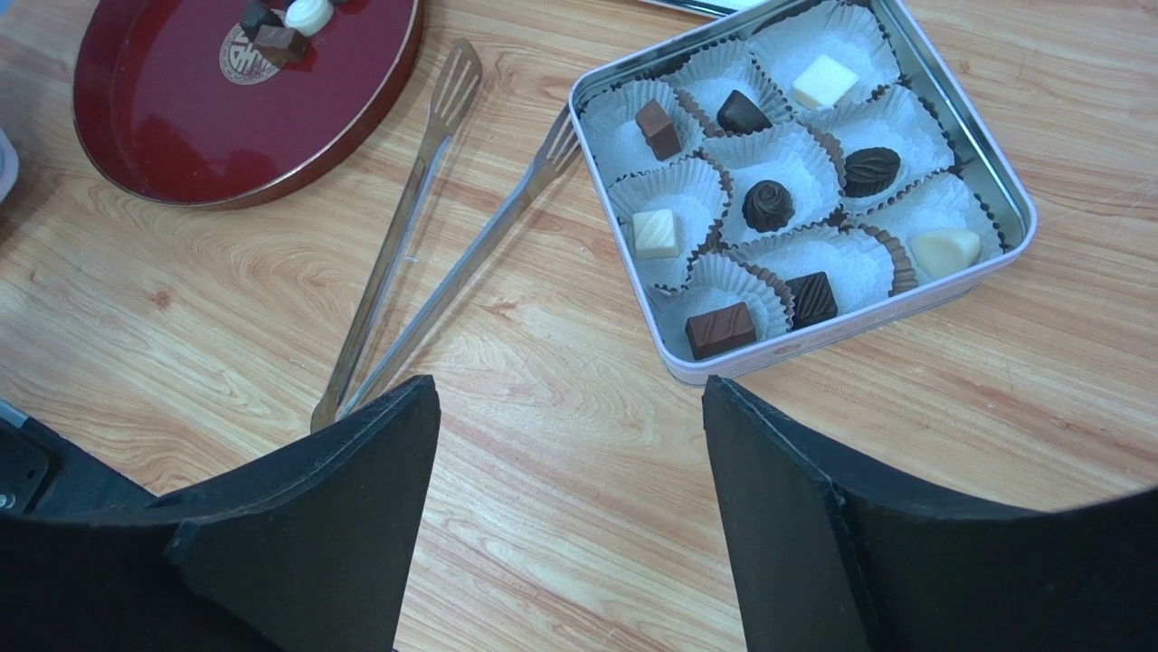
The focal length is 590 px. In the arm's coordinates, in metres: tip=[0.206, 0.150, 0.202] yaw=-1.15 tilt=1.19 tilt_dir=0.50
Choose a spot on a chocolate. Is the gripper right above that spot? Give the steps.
Chocolate: pixel (721, 329)
Where the gripper would land: (638, 452)
Gap right in the picture ≈ 0.048 m
Gap up in the picture ≈ 0.062 m
Picture right, in the arm's axes = (cos(yaw), sin(yaw)) = (cos(-1.15), sin(-1.15)) = (0.408, -0.913)
Picture up, in the arm's axes = (-sin(yaw), cos(yaw)) = (0.913, 0.408)
Move = gap right × picture right + gap up × picture up = 0.048 × (0.408, -0.913) + 0.062 × (0.913, 0.408) = (0.076, -0.019) m
New position = tip + move = (0.206, 0.150) + (0.076, -0.019) = (0.282, 0.131) m
Distance to move = √(0.076² + (-0.019)²) = 0.078 m
Lined up (within 0.02 m)? 0.078 ≥ 0.02, so no
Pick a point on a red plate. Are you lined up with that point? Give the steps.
Red plate: pixel (211, 129)
Where the gripper would land: (638, 452)
Gap right in the picture ≈ -0.325 m
Gap up in the picture ≈ 0.252 m
Picture right, in the arm's axes = (cos(yaw), sin(yaw)) = (cos(-1.15), sin(-1.15)) = (0.408, -0.913)
Picture up, in the arm's axes = (-sin(yaw), cos(yaw)) = (0.913, 0.408)
Move = gap right × picture right + gap up × picture up = -0.325 × (0.408, -0.913) + 0.252 × (0.913, 0.408) = (0.097, 0.400) m
New position = tip + move = (0.206, 0.150) + (0.097, 0.400) = (0.303, 0.550) m
Distance to move = √(0.097² + 0.400²) = 0.412 m
Lined up (within 0.02 m)? 0.412 ≥ 0.02, so no
